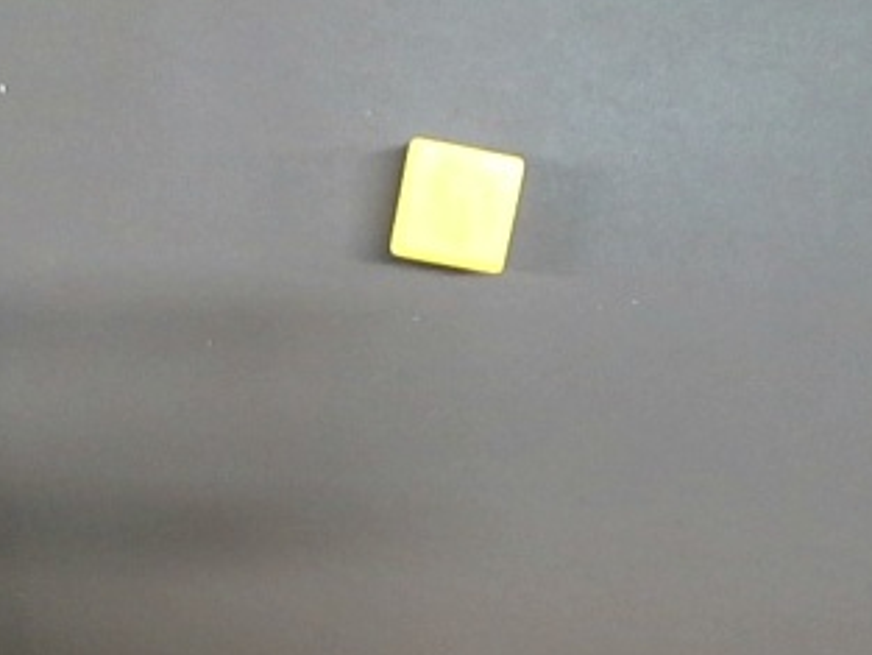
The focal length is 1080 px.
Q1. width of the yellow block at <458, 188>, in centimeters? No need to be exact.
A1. I'd say 5 centimeters.

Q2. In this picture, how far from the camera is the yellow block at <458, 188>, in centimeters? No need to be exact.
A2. It's roughly 46 centimeters from the lens.

